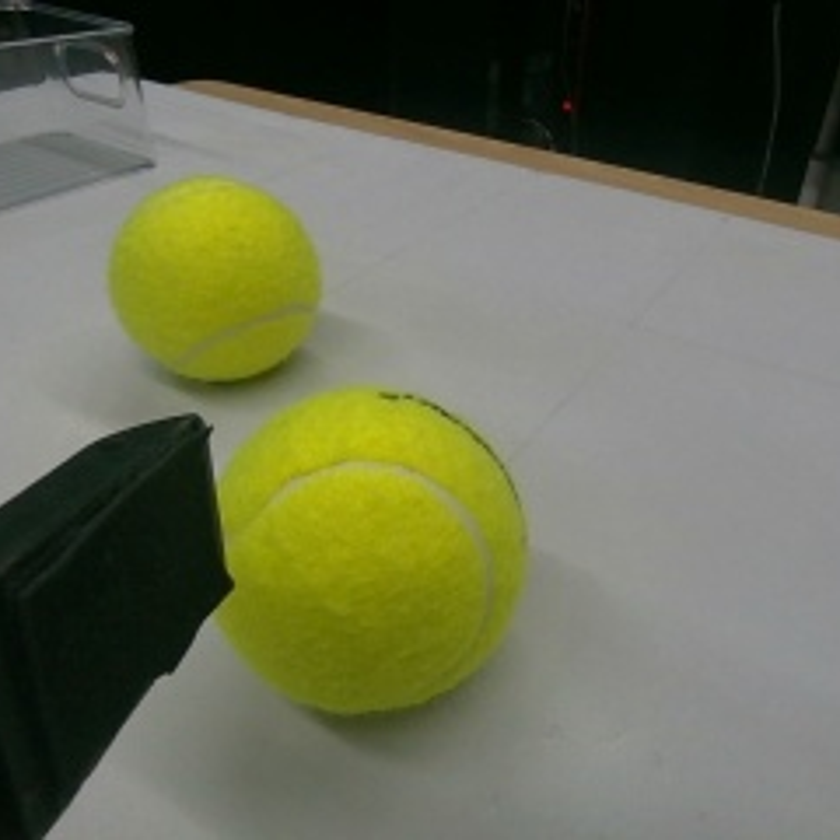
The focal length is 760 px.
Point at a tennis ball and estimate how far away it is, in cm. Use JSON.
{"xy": [372, 516], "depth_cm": 13.0}
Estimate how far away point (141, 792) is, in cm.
14.8
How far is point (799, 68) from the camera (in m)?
1.460
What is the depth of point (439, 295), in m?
0.323
